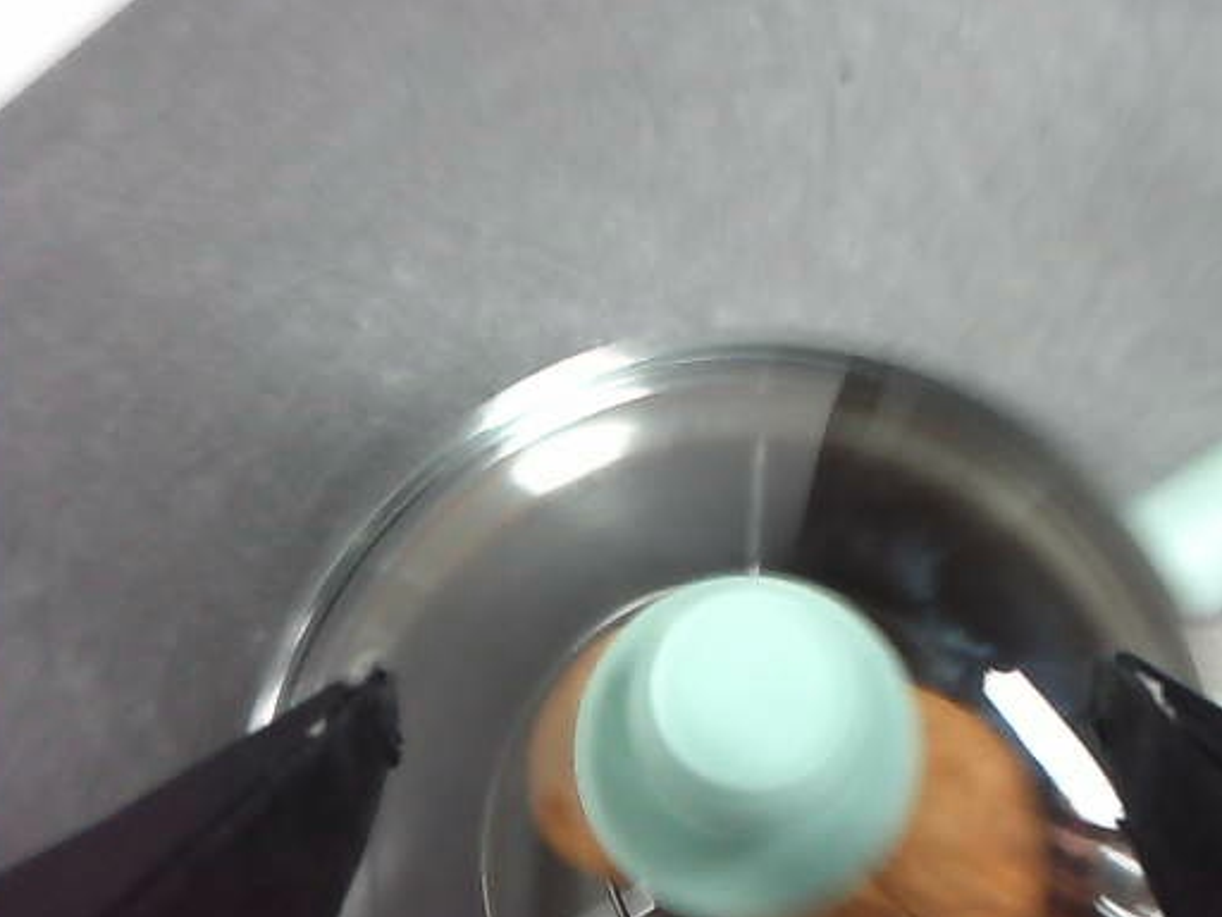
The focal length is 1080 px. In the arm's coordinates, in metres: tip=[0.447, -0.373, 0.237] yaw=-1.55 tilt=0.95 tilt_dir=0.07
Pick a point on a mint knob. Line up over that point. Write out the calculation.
Mint knob: at (750, 746)
Where the gripper would land: (764, 731)
Offset right in the picture ≈ -0.001 m
Offset up in the picture ≈ -0.001 m
Picture right, in the arm's axes = (cos(yaw), sin(yaw)) = (cos(-1.55), sin(-1.55)) = (0.021, -1.000)
Picture up, in the arm's axes = (-sin(yaw), cos(yaw)) = (1.000, 0.021)
Move = offset right × picture right + offset up × picture up = -0.001 × (0.021, -1.000) + (-0.001) × (1.000, 0.021) = (-0.001, 0.001) m
Goal = tip + move = (0.447, -0.373) + (-0.001, 0.001) = (0.446, -0.372) m
Distance to move = √((-0.001)² + 0.001²) = 0.001 m
Lined up before the move (within 0.02 m)? 0.001 < 0.02, so yes
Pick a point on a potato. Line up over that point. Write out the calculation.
Potato: at (922, 865)
Where the gripper would land: (764, 731)
Offset right in the picture ≈ 0.022 m
Offset up in the picture ≈ -0.004 m
Picture right, in the arm's axes = (cos(yaw), sin(yaw)) = (cos(-1.55), sin(-1.55)) = (0.021, -1.000)
Picture up, in the arm's axes = (-sin(yaw), cos(yaw)) = (1.000, 0.021)
Move = offset right × picture right + offset up × picture up = 0.022 × (0.021, -1.000) + (-0.004) × (1.000, 0.021) = (-0.004, -0.022) m
Goal = tip + move = (0.447, -0.373) + (-0.004, -0.022) = (0.443, -0.395) m
Distance to move = √((-0.004)² + (-0.022)²) = 0.022 m
Lined up before the move (within 0.02 m)? 0.022 ≥ 0.02, so no
